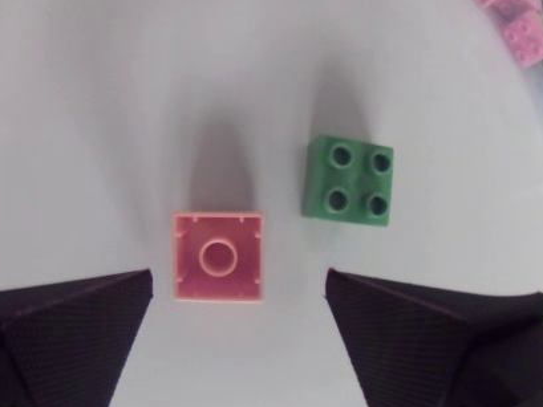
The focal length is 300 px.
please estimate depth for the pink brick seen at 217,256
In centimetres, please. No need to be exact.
About 10 cm.

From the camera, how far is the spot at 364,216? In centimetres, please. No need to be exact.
About 11 cm.

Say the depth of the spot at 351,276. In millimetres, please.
About 92 mm.

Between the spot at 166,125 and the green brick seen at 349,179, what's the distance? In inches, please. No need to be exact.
About 3 in.

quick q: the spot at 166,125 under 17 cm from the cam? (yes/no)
Yes.

